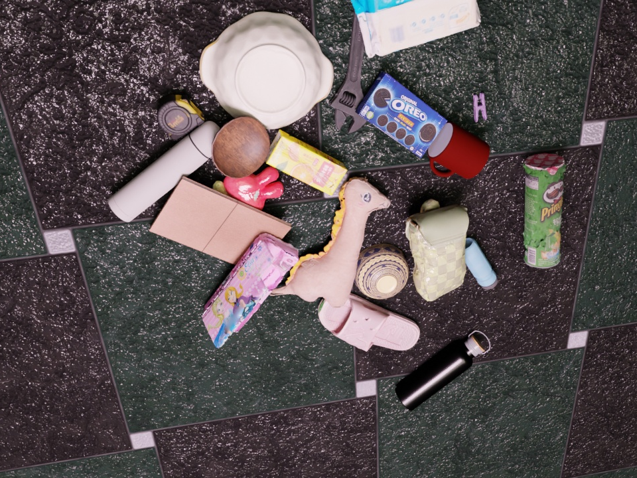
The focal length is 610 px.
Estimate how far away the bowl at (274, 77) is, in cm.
97.3
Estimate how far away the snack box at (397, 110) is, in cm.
104.8
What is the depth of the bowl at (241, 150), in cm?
99.9
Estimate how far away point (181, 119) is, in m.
0.969
